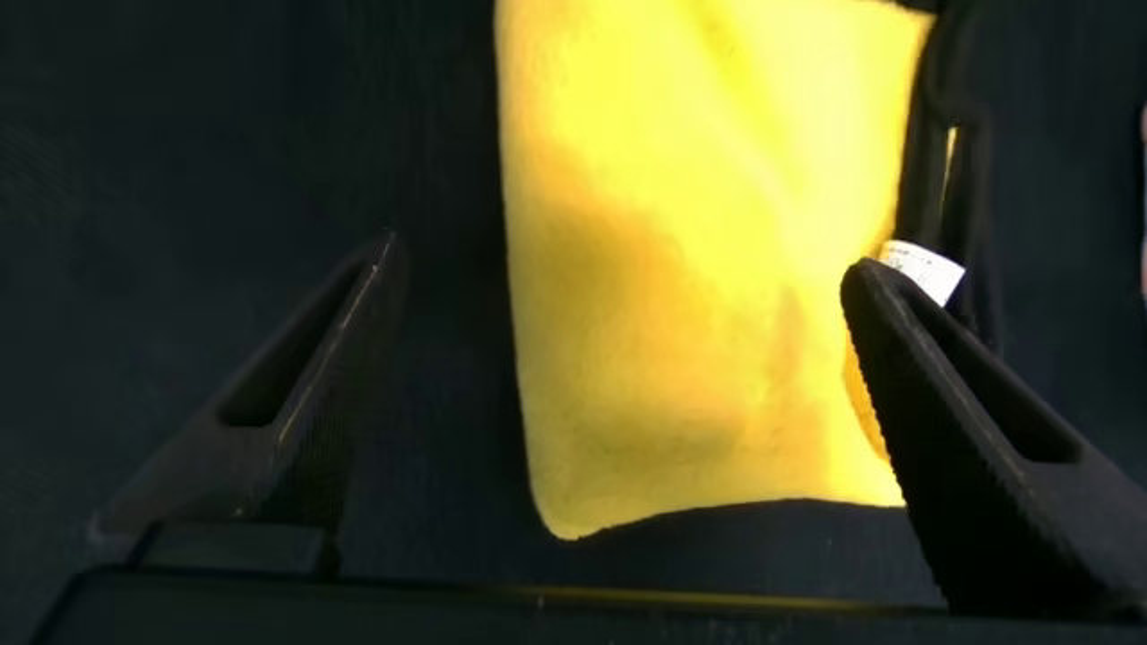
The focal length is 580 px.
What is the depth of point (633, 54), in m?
0.145
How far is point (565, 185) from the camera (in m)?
0.139
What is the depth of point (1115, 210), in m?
0.293
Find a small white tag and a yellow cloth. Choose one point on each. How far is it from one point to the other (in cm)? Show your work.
Small white tag: pixel (934, 271), depth ≈ 16.2 cm
Yellow cloth: pixel (707, 113), depth ≈ 14.9 cm
Offset across the image ≈ 7.8 cm
Depth offset = 16.2 − 14.9 = 1.3 cm
Total distance = √(offset across the image² + depth offset²) = √(7.8² + 1.3²) = 7.9 cm
